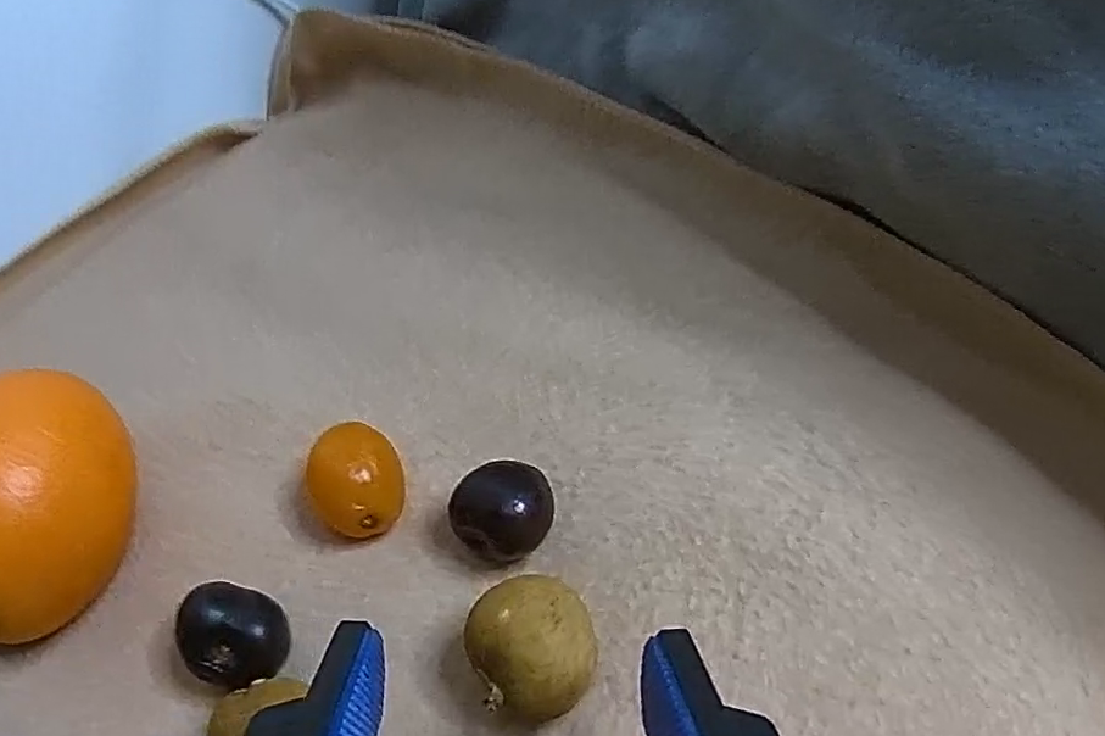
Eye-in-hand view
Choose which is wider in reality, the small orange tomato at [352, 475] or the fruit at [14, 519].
fruit
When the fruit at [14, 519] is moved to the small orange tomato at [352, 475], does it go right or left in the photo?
right
